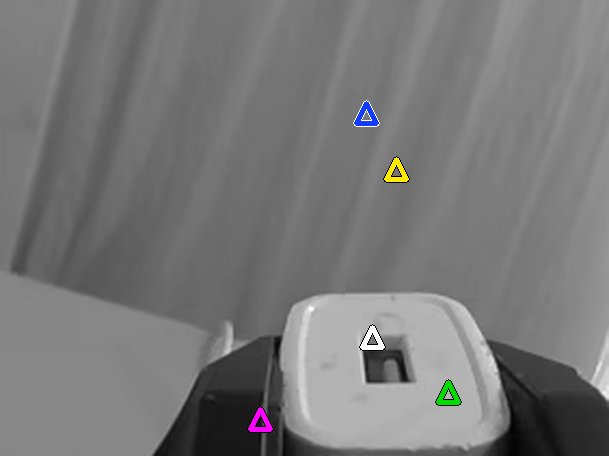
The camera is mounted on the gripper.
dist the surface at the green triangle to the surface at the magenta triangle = 20mm
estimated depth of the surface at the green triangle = 83mm
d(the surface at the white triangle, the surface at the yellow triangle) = 1323mm
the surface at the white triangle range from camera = 94mm
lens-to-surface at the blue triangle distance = 1385mm
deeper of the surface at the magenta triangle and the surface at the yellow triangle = the surface at the yellow triangle
